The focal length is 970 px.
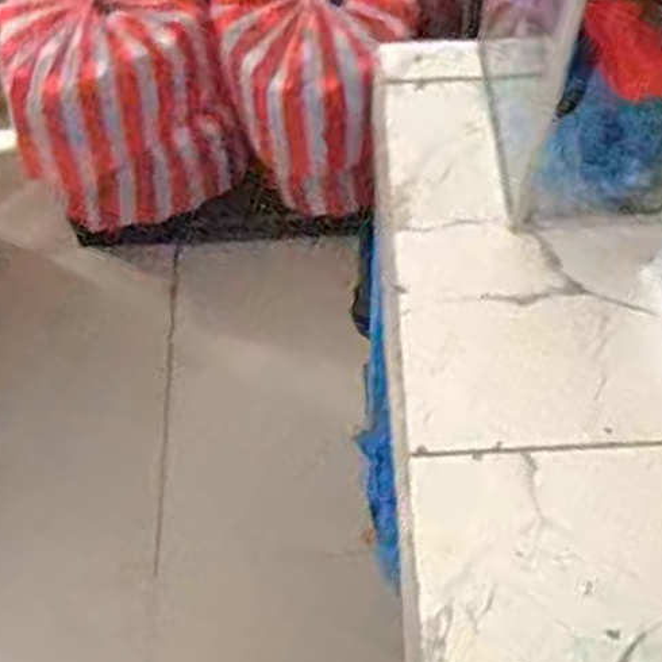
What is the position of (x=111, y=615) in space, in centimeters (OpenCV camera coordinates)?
(-39.9, 51.7, 184.0)

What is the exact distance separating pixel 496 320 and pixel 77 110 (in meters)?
0.842

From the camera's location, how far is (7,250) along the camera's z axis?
1679 millimetres

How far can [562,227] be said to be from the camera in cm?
89.1

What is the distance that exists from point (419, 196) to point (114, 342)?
0.995 metres

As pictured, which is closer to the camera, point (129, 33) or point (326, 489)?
point (129, 33)

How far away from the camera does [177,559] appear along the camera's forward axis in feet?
5.843

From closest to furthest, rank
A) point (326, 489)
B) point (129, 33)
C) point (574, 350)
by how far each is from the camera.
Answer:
point (574, 350) < point (129, 33) < point (326, 489)

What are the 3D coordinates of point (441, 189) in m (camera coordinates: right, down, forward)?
(0.107, -0.137, 0.930)

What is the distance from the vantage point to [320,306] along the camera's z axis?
1736mm

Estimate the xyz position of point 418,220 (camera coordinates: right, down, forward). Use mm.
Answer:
(81, -103, 897)

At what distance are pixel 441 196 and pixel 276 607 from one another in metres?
0.983

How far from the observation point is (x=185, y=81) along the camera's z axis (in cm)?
147.3

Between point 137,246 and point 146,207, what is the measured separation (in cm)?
10.2

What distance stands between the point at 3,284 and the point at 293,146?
57.6 centimetres

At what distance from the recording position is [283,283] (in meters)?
1.755

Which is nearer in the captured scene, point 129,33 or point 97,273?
point 129,33

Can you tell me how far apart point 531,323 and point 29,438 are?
1.165 metres

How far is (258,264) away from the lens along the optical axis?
1766 mm

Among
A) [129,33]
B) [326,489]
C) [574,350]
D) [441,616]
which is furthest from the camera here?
[326,489]

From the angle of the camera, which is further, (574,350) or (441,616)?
(574,350)

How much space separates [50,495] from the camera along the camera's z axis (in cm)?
179.9

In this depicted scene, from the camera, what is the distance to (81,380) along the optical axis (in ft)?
5.822
